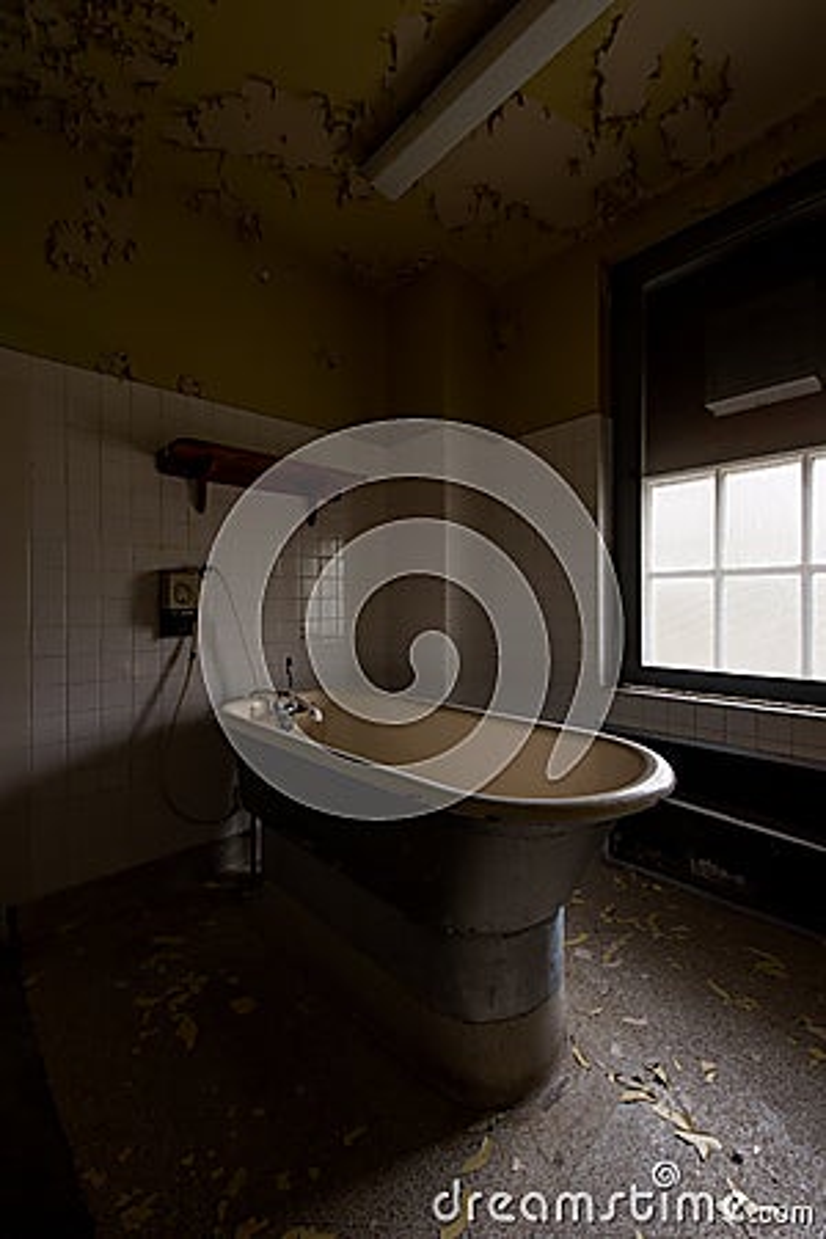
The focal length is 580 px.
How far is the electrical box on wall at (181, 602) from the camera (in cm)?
216.6
